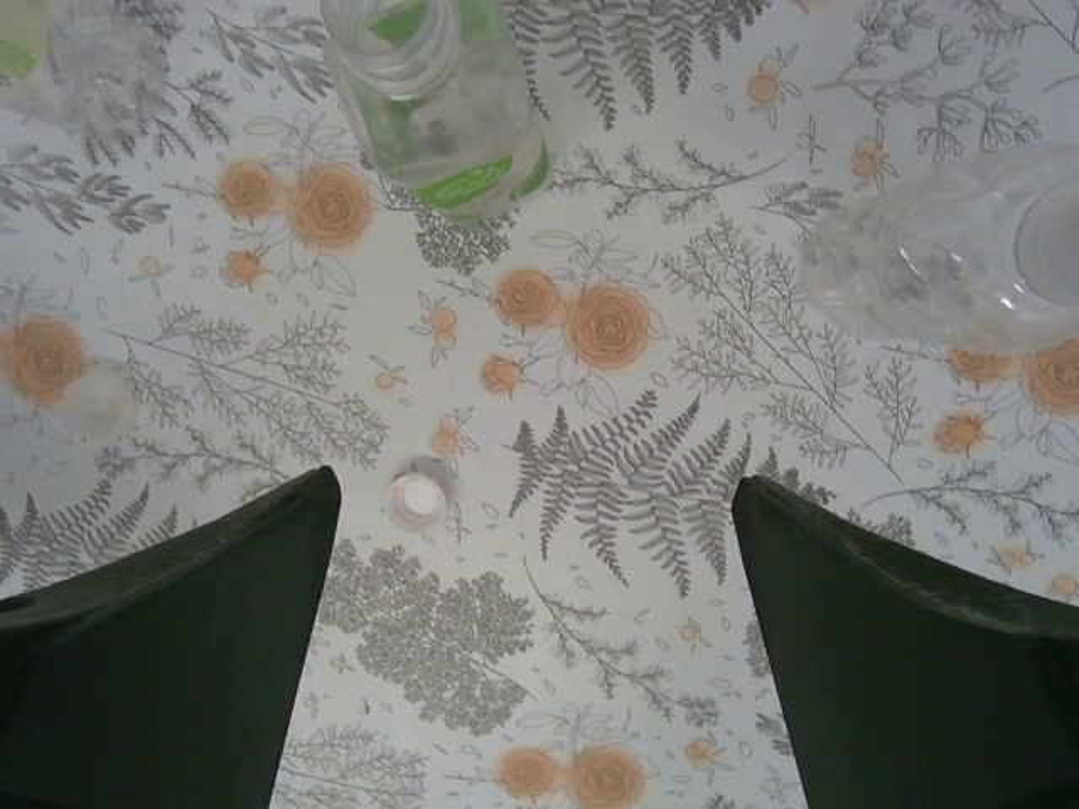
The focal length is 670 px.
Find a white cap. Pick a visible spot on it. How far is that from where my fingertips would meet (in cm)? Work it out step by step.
Where the fingertips would meet: at (535, 487), depth: about 14.9 cm
White cap: at (417, 498), depth: about 33.7 cm
Ahead = object depth - fingertip depth = 33.7 - 14.9 = 18.8 cm
Right of the fingertips: about -6.2 cm
Down from the fingertips: about 3.0 cm
Total distance = sqrt(ahead^2 + right^2 + down^2) = sqrt(18.8^2 + (-6.2)^2 + 3.0^2) = 20.0 cm
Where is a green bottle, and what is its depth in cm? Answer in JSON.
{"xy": [437, 101], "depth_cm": 19.0}
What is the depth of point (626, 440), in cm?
32.6
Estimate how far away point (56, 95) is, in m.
0.325
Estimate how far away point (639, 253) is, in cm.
31.5
